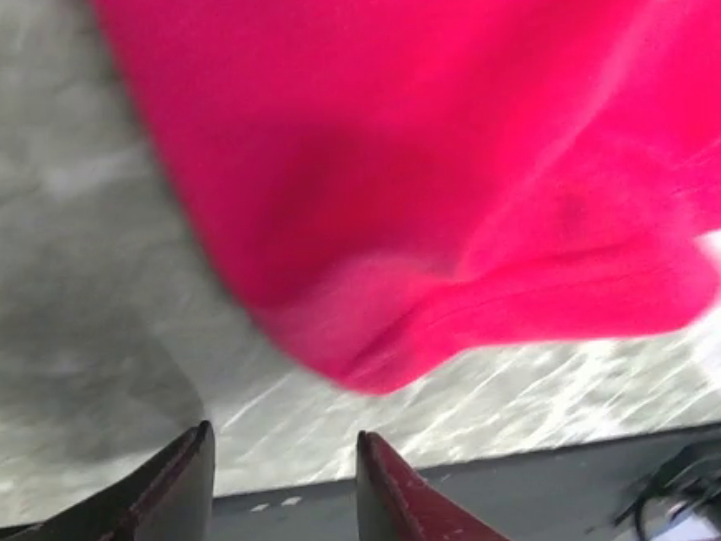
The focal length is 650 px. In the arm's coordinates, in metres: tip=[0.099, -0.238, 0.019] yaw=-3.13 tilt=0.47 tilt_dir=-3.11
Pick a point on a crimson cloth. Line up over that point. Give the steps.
Crimson cloth: pixel (427, 161)
Going straight down, the gripper lands at: (262, 404)
Gap right in the picture ≈ 0.030 m
Gap up in the picture ≈ 0.065 m
Picture right, in the arm's axes = (cos(yaw), sin(yaw)) = (cos(-3.13), sin(-3.13)) = (-1.000, -0.012)
Picture up, in the arm's axes = (-sin(yaw), cos(yaw)) = (0.012, -1.000)
Move = gap right * picture right + gap up * picture up = 0.030 * (-1.000, -0.012) + 0.065 * (0.012, -1.000) = (-0.029, -0.065) m
New position = tip + move = (0.099, -0.238) + (-0.029, -0.065) = (0.070, -0.303) m
Distance to move = sqrt((-0.029)^2 + (-0.065)^2) = 0.071 m
Lined up already (within 0.02 m)? 0.071 >= 0.02, so no
